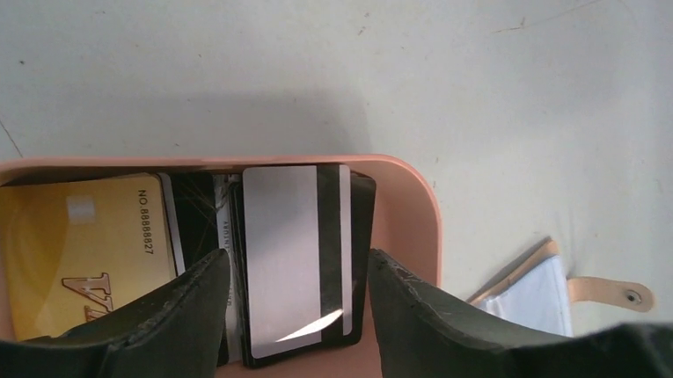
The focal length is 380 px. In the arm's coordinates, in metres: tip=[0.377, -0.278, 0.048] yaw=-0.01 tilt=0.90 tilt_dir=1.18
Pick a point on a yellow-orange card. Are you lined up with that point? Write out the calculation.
Yellow-orange card: pixel (84, 228)
Going straight down, the gripper lands at: (276, 248)
Gap right in the picture ≈ -0.075 m
Gap up in the picture ≈ 0.013 m
Picture right, in the arm's axes = (cos(yaw), sin(yaw)) = (cos(-0.01), sin(-0.01)) = (1.000, -0.010)
Picture up, in the arm's axes = (-sin(yaw), cos(yaw)) = (0.010, 1.000)
Move = gap right * picture right + gap up * picture up = -0.075 * (1.000, -0.010) + 0.013 * (0.010, 1.000) = (-0.075, 0.014) m
Target = tip + move = (0.377, -0.278) + (-0.075, 0.014) = (0.302, -0.264) m
Distance to move = sqrt((-0.075)^2 + 0.014^2) = 0.076 m
Lined up (within 0.02 m)? 0.076 >= 0.02, so no
